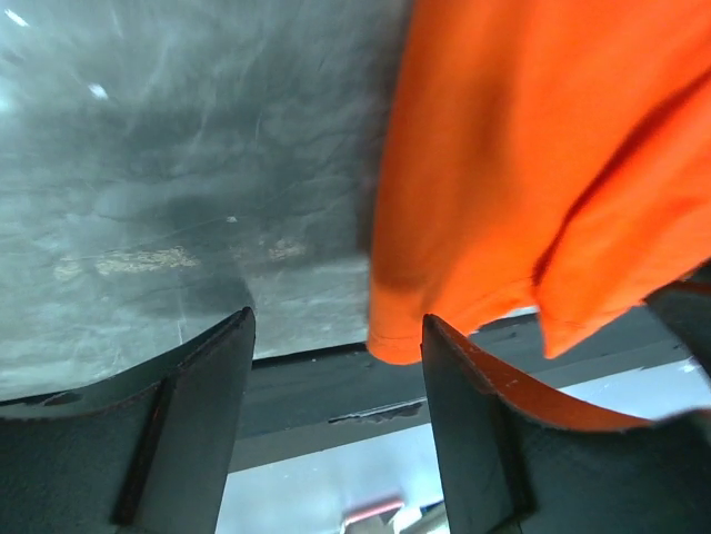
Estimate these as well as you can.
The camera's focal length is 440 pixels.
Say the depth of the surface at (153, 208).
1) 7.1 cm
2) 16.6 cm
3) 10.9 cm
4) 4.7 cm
3
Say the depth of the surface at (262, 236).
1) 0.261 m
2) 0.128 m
2
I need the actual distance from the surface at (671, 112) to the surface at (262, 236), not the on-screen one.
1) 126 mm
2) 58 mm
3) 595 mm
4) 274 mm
1
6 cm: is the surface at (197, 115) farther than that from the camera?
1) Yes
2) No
1
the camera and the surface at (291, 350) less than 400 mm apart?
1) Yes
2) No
1
